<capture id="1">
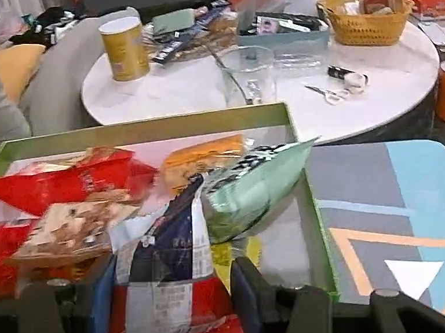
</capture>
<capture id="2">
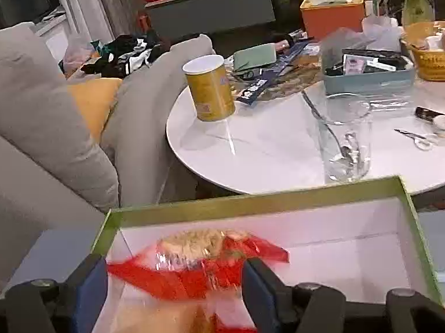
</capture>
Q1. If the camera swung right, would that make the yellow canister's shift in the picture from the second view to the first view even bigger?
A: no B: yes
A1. B

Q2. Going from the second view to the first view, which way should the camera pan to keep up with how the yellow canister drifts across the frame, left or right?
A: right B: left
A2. B

